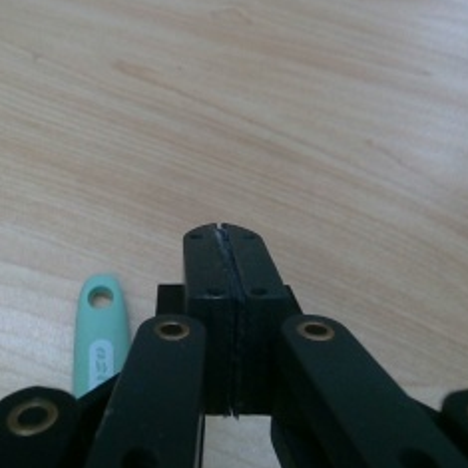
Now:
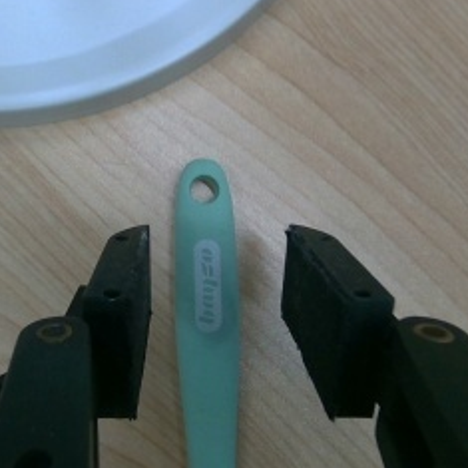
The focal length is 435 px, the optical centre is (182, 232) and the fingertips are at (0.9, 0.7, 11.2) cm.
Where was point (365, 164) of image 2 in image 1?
[20, 276]
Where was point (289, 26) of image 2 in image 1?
out of view
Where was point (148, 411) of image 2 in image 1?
out of view
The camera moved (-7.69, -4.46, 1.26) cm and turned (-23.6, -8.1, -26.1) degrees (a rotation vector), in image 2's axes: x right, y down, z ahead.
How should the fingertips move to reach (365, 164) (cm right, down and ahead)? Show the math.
Match in image 1: (20, 276)
Lens distortion: small
With the camera's turn undone = (20, 276) rotated by (23.6, 8.1, 26.1) degrees = (115, 34)
Disparity in x = 115 - 365 = -250 px
Pixels from centre = 115 - 182 = -67 px
Depth = (focal length × move right - pixels from centre × move ahead) / disparity = (435 × (-7.69) - (-67) × 1.26) / (-250) = (-3345.15 - (-84.42)) / (-250) = -3260.73 / (-250) = 13.0 cm
Right of the camera = (x - centre x) × depth / focal length = (365 - 182) × 13.0 / 435 = 5.5 cm
Down from the camera = (y - centre y) × depth / focal length = (164 - 232) × 13.0 / 435 = -2.0 cm
From the fingertips = (right, down, depth) - fingertips = (5.5, -2.0, 13.0) - (0.9, 0.7, 11.2) = (4.6, -2.7, 1.8) cm
Between the fingers? no
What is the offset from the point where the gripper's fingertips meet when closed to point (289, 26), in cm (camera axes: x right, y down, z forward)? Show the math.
Match in image 1: out of view, so can't triangulate
Depth by eye ≈ 12.9 cm
Right of the camera = (x - centre x) × depth / focal length = (289 - 182) × 12.9 / 435 = 3.2 cm
Down from the camera = (y - centre y) × depth / focal length = (26 - 232) × 12.9 / 435 = -6.1 cm
From the fingertips = (right, down, depth) - fingertips = (3.2, -6.1, 12.9) - (0.9, 0.7, 11.2) = (2.3, -6.8, 1.7) cm
Between the fingers? no
